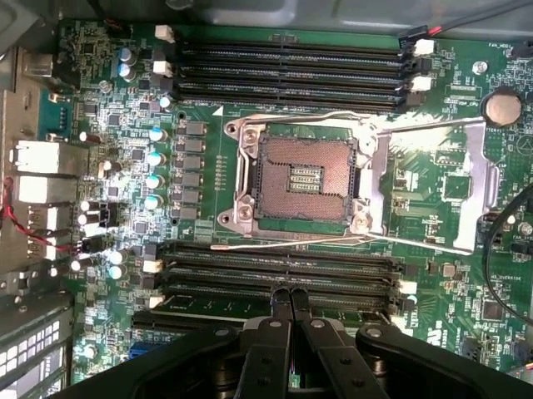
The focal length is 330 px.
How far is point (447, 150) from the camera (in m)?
0.196
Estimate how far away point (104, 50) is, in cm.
20.4
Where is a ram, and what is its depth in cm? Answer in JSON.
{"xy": [201, 307], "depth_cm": 18.5}
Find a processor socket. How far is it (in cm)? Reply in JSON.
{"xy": [304, 178], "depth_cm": 19.9}
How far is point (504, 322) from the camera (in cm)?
19.7
